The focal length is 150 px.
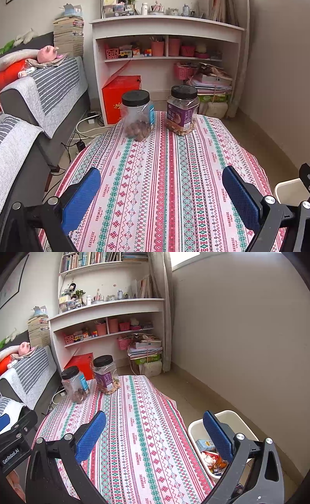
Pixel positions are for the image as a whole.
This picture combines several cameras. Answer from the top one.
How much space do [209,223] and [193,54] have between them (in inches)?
46.30

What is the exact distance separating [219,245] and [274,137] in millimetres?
845

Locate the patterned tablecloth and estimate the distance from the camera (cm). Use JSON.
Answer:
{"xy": [165, 185], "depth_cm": 37.9}

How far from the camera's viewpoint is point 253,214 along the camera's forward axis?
5.8cm

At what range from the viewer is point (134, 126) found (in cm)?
51.4

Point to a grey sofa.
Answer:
[27, 113]

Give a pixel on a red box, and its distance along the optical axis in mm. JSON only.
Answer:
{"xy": [112, 97], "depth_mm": 1010}

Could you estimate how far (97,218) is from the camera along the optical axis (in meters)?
0.29

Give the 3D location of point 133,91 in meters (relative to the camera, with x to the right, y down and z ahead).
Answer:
(-0.074, -0.120, 0.517)

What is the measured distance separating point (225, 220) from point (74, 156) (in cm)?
85.1

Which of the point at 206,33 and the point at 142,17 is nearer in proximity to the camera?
the point at 142,17

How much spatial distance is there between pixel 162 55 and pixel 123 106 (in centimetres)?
81.9

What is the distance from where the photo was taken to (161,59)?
1.25 m

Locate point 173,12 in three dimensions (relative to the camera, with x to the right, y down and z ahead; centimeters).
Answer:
(14.1, -91.9, 96.5)

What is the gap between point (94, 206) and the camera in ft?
1.04

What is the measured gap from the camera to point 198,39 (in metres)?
1.09

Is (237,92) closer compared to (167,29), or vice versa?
(167,29)

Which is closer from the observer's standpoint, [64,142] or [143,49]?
[64,142]

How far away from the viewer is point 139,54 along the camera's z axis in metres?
1.07

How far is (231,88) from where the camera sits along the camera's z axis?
1.02 meters
